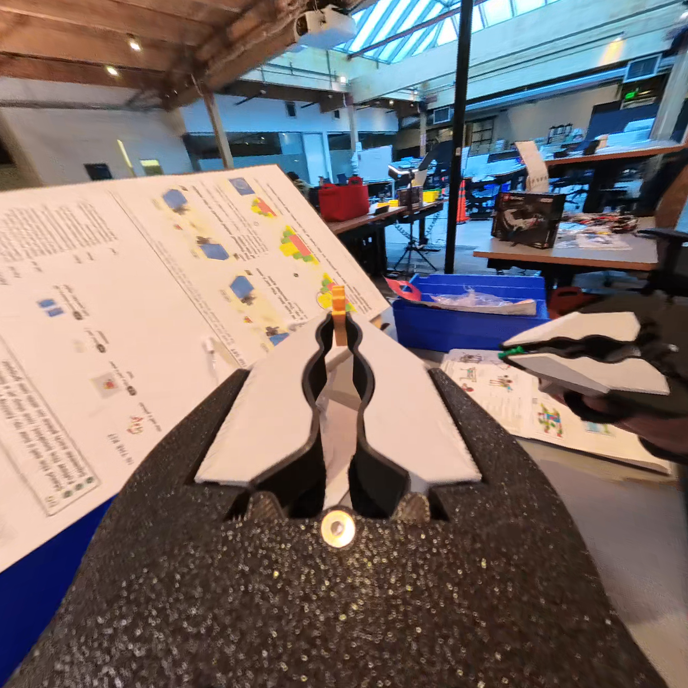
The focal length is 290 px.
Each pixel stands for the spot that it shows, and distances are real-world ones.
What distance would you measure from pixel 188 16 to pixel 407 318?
21.448ft

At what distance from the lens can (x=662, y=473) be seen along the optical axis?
340mm

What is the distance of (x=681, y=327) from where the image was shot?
210 mm

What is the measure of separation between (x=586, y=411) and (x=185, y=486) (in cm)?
28.2

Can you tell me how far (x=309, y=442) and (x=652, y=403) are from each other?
24.4cm

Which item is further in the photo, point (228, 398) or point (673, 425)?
point (673, 425)

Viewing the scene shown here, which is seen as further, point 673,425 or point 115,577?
point 673,425

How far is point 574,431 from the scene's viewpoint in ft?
1.310

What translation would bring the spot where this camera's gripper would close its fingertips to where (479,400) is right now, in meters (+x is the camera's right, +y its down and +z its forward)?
(0.220, 0.107, 0.317)

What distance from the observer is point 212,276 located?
0.318 m

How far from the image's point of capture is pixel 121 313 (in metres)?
0.260

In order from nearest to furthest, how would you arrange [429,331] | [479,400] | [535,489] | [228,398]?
[535,489]
[228,398]
[479,400]
[429,331]

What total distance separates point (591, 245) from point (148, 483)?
6.620 ft

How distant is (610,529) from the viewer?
0.299 meters

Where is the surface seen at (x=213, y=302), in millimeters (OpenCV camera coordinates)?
(-138, -44, 305)

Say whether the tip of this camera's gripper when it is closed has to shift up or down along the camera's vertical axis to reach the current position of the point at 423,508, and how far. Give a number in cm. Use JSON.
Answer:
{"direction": "down", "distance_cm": 4.8}

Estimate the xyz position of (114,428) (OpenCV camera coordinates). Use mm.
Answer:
(-178, 65, 224)

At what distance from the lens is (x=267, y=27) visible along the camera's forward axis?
4327 millimetres

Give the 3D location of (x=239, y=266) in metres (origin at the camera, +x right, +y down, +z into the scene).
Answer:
(-0.123, -0.091, 0.339)

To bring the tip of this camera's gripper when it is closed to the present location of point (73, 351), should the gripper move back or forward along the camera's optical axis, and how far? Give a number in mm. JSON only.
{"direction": "forward", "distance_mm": 81}

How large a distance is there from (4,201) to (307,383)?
0.361 m

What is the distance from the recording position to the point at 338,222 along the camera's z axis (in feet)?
8.680

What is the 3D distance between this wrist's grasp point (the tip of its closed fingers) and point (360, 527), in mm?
111

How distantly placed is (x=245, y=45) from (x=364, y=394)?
6790 millimetres

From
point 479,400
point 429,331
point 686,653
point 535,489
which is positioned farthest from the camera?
point 429,331

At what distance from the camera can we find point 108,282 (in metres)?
0.266

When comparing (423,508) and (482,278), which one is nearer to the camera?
(423,508)
